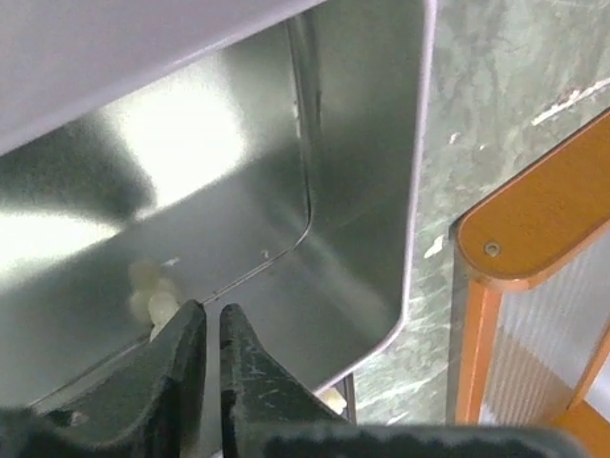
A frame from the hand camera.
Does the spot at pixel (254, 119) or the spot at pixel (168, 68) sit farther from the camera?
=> spot at pixel (254, 119)
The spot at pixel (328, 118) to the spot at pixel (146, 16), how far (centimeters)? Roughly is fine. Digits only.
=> 7
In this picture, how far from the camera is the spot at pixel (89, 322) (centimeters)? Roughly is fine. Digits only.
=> 16
